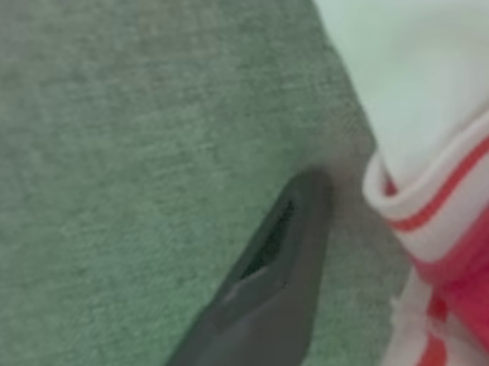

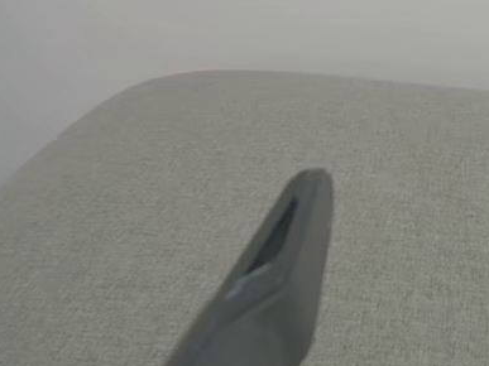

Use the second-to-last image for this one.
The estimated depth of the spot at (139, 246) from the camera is 0.119 m.
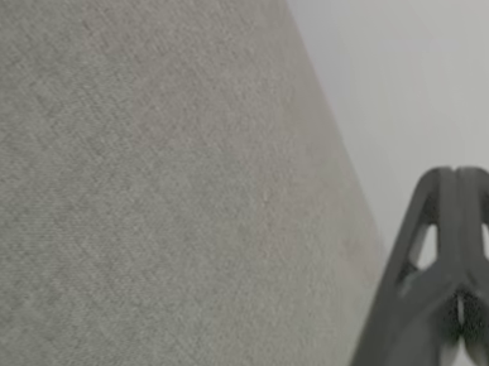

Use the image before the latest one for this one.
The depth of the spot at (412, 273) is 0.298 m.
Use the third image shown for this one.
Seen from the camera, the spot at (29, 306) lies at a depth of 0.210 m.
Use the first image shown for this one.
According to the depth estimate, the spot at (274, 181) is 0.109 m from the camera.
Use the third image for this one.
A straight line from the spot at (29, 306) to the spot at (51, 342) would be 0.014 m long.
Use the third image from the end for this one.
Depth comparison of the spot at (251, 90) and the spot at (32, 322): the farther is the spot at (32, 322).
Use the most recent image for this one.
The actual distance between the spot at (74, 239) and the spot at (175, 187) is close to 0.053 m.
